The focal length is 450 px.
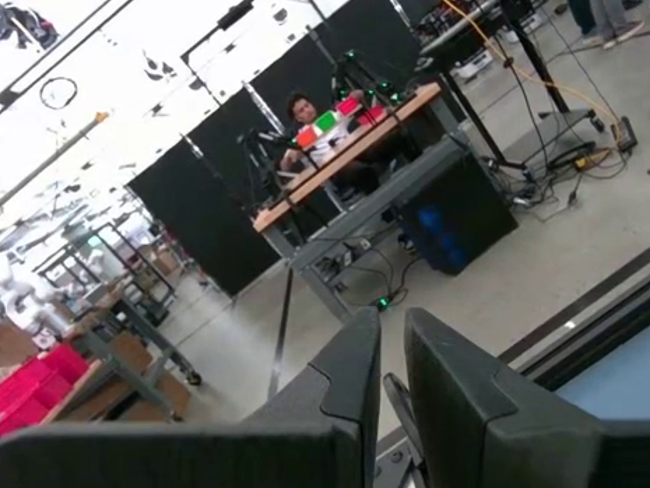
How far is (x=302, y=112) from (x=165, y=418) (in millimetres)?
2199

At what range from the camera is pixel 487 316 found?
1972 mm

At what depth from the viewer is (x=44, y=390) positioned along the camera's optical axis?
7.166ft

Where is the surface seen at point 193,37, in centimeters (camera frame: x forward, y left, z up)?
(361.6, 102.5, 162.7)

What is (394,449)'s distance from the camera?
1.004 feet

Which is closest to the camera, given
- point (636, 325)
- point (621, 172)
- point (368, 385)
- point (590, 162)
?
point (368, 385)

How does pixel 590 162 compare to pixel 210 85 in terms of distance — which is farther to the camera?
pixel 210 85

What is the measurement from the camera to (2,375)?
3204mm

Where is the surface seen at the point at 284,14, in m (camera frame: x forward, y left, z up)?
(3.540, 0.310, 1.788)

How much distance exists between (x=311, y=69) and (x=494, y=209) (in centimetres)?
183.8

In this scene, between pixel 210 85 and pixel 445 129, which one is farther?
pixel 210 85

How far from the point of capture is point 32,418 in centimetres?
211.4

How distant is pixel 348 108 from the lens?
2.515 metres

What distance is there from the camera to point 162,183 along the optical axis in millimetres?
4084

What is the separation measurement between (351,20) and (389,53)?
1.192 feet

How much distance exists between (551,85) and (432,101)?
1.141 meters

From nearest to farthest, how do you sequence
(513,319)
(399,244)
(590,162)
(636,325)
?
(636,325) → (513,319) → (590,162) → (399,244)

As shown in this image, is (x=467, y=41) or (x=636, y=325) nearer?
(x=636, y=325)

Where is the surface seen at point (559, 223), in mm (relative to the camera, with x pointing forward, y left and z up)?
(2197, -1187, 106)

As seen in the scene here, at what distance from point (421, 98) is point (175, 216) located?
8.668 feet

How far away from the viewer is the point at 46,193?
399.4 cm

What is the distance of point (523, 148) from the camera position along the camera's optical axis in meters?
3.107

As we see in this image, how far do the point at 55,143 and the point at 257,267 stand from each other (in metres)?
1.958
